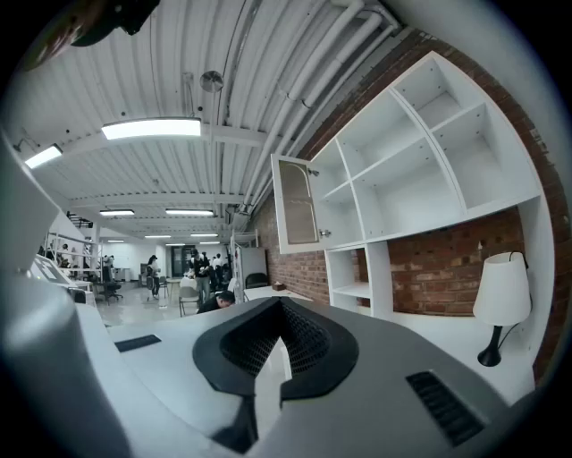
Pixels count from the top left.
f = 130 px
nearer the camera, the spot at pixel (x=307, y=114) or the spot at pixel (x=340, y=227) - The spot at pixel (x=340, y=227).
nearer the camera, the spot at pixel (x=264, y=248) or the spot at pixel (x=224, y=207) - The spot at pixel (x=264, y=248).
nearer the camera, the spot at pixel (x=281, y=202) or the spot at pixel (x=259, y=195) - The spot at pixel (x=281, y=202).
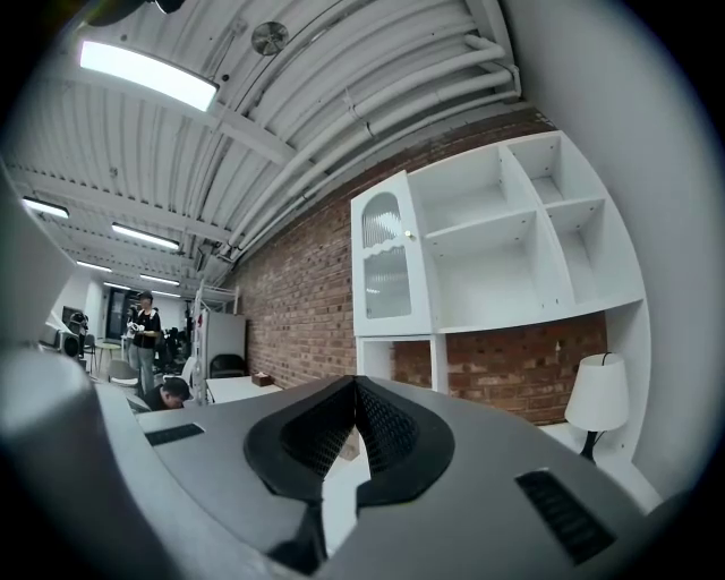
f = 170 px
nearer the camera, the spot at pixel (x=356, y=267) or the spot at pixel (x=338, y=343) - The spot at pixel (x=356, y=267).
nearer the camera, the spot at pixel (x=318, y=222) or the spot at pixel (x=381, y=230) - The spot at pixel (x=381, y=230).
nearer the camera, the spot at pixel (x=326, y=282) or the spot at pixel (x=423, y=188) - The spot at pixel (x=423, y=188).
